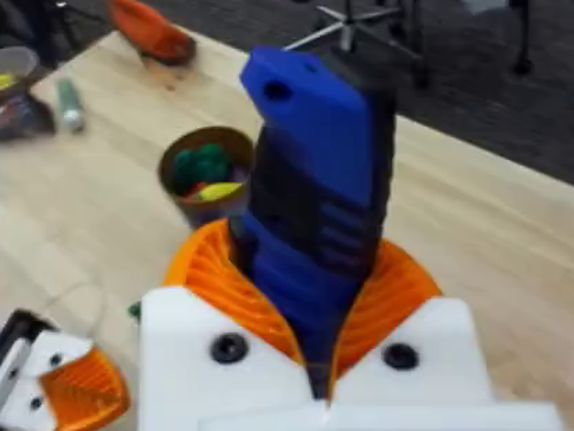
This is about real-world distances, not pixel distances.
The straight-line distance between the point at 539,185 and the point at 507,213 is 7.2 cm.
How much farther the point at 271,45 is than the point at 512,110 from the camera: 41.2 cm.
The vector from the point at 125,242 to the point at 558,160 has a length of 167.0 cm.
The depth of the point at 507,213 is 68.1 cm.
